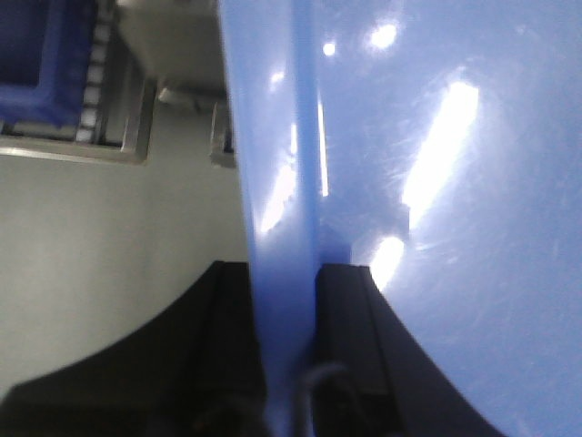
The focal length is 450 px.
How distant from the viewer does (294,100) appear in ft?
0.321

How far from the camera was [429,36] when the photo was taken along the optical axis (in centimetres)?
15.7

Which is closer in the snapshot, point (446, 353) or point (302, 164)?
point (302, 164)

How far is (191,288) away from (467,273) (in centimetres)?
11.5

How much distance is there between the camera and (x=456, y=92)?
160mm

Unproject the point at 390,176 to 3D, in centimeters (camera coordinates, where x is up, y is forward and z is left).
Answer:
(0.8, 16.2, -4.0)

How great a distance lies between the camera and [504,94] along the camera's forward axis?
0.164 m

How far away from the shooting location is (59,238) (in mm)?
1036

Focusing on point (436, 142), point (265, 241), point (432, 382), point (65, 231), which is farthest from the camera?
point (65, 231)

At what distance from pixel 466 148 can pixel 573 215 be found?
50 millimetres

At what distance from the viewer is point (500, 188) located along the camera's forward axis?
0.555ft

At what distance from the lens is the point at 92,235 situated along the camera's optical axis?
1.044 metres

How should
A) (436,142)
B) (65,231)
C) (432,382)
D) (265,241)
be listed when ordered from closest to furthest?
(432,382), (265,241), (436,142), (65,231)

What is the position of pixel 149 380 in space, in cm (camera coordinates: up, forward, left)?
(-2.6, 6.5, 1.9)

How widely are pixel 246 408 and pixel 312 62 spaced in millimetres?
121

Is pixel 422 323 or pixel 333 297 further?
pixel 422 323

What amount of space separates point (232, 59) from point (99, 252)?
3.435 ft

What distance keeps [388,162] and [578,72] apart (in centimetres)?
8.0

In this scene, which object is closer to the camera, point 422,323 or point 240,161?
point 240,161

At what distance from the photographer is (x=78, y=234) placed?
1.041m

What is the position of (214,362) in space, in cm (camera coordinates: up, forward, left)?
(-2.9, 8.1, 1.2)

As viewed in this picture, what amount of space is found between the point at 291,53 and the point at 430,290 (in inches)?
4.45

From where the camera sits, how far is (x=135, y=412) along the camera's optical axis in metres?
0.056
